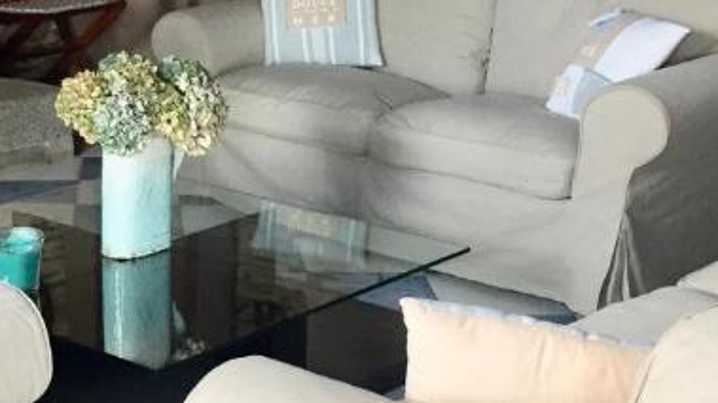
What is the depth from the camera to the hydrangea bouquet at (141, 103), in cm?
355.9
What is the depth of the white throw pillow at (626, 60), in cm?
447.3
